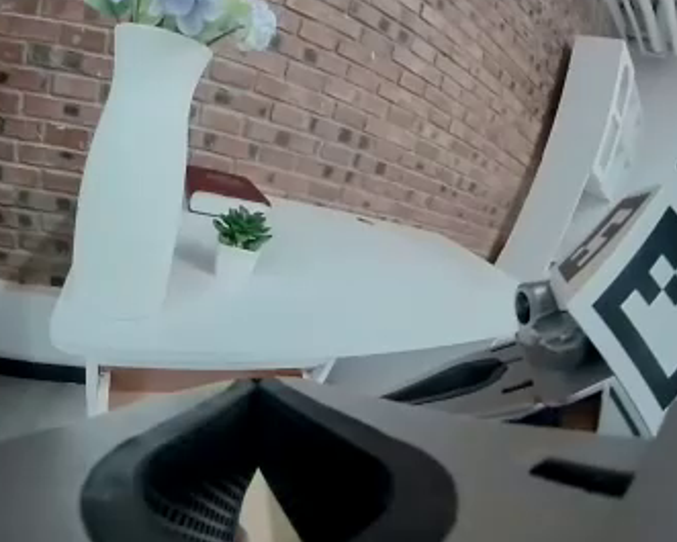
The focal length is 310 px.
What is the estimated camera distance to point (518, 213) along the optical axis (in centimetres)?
170.3

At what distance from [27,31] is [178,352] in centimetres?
78.1

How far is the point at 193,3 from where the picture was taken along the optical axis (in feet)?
0.43

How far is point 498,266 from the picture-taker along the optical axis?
5.460 ft

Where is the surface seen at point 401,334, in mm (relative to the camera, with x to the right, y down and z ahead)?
(88, 87, 438)

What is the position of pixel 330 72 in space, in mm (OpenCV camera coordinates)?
(1, -547, 766)

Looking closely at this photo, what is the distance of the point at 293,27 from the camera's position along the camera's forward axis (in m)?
0.65

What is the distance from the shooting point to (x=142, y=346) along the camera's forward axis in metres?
0.22

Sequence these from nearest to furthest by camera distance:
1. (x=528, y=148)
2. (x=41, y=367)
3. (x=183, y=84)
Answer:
(x=183, y=84) < (x=41, y=367) < (x=528, y=148)

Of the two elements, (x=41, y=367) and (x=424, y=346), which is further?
(x=41, y=367)

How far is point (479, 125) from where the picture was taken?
3.923ft

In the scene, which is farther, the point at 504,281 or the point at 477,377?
the point at 504,281

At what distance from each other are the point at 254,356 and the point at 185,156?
19.4cm

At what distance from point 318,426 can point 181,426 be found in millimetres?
36

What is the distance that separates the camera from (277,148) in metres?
0.80

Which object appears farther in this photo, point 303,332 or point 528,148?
point 528,148

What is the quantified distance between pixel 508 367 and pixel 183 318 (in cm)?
26.0

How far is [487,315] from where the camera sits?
0.65m

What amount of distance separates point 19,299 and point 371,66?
4.078 ft

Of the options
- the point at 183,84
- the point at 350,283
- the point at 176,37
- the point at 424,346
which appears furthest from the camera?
the point at 350,283

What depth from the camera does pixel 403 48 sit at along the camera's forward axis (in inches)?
33.29

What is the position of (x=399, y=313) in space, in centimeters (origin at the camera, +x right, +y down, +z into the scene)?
(9.5, 6.6, 49.5)

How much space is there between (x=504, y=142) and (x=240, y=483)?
1616 mm
